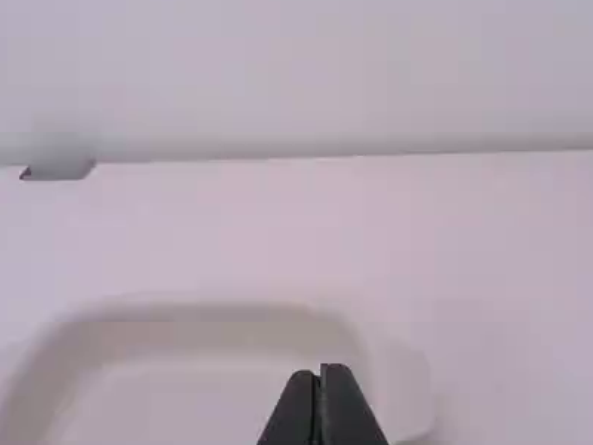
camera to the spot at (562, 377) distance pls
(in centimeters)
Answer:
around 34.2 centimeters
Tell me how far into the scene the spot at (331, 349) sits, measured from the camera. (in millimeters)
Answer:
around 341 millimeters
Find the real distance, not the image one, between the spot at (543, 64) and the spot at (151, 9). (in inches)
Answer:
around 14.8 inches
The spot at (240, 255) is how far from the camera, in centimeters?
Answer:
around 45.0 centimeters
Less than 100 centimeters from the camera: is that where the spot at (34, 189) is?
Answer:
yes
